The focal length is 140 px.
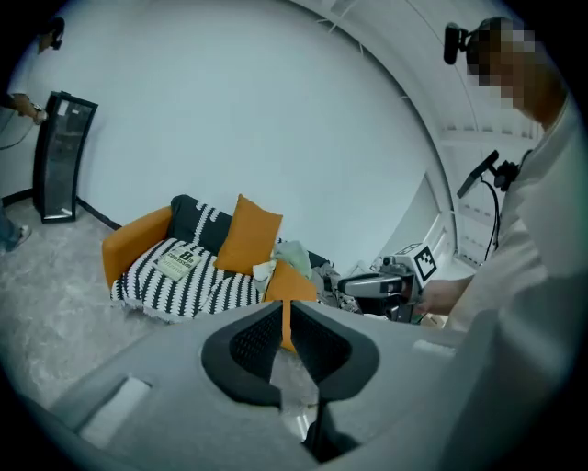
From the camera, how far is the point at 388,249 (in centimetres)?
162.4

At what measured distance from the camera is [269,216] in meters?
1.022

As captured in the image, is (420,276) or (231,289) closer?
(420,276)

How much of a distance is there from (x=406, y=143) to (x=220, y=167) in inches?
78.44

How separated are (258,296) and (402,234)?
1839 millimetres

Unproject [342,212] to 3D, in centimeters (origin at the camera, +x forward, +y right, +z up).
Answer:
(129.5, 46.9, 21.3)

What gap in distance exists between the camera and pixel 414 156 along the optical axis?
1302 millimetres

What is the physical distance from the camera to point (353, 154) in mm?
1109

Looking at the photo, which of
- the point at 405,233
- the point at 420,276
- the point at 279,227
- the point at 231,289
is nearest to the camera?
the point at 420,276

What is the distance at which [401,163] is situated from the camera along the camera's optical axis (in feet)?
4.193

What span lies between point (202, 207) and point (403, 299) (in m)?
1.152

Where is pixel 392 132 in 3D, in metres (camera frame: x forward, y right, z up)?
(1.114, 1.075, 1.110)

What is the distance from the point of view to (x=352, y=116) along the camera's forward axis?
97.6cm

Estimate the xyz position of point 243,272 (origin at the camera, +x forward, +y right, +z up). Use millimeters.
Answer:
(905, -351, -268)

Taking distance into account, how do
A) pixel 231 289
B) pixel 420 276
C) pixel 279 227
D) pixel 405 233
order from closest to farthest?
pixel 420 276, pixel 231 289, pixel 279 227, pixel 405 233

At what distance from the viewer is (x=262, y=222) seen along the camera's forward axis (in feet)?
3.195

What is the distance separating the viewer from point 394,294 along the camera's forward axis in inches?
7.93

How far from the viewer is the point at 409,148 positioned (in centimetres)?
123.9

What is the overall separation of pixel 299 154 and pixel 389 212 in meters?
1.256

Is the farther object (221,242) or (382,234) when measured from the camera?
(382,234)

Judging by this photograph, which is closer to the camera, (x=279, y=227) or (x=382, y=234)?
(x=279, y=227)

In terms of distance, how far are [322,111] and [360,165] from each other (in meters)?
0.587

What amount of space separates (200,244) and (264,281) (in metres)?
0.554
